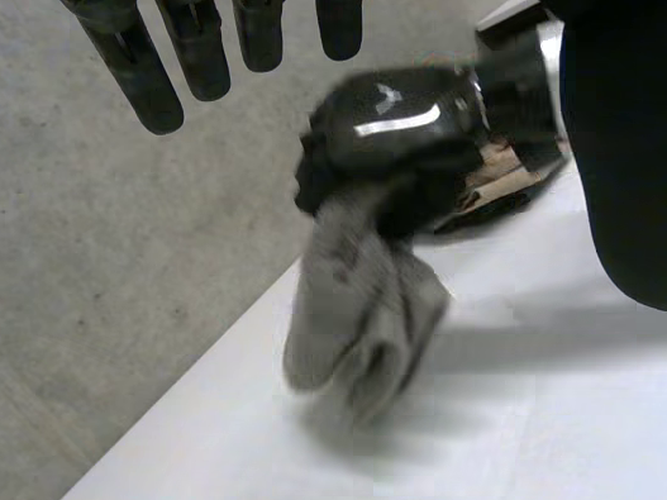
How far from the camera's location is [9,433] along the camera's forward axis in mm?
592

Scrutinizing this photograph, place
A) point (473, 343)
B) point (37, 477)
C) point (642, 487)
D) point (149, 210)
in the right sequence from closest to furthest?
point (642, 487), point (473, 343), point (37, 477), point (149, 210)

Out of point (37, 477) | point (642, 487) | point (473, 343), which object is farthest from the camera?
point (37, 477)

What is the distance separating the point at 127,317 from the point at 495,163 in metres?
0.532

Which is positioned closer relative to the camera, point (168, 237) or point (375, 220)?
point (375, 220)

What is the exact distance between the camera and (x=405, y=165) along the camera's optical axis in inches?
11.52

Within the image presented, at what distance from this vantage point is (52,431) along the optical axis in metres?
0.622

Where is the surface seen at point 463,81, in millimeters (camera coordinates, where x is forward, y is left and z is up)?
(299, -80, 104)

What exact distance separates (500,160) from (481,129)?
31.0 cm

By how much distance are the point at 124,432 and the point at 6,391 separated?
0.501ft

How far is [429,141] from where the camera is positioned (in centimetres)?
28.6

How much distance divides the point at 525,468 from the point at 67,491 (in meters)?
0.566

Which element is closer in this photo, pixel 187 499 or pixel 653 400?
pixel 653 400

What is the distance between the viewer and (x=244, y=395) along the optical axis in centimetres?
58.3

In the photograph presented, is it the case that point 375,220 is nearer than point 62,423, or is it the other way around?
point 375,220

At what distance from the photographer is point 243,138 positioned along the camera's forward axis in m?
0.894

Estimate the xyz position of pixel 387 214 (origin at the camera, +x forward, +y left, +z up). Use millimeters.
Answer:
(315, -35, 23)

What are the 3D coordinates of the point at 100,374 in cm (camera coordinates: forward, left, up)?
(67.0, 30.7, -16.3)

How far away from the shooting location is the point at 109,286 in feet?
2.275

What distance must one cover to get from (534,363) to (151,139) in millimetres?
637

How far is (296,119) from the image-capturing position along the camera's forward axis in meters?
0.993

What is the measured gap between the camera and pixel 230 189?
0.858m

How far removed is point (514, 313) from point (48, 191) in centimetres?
59.1
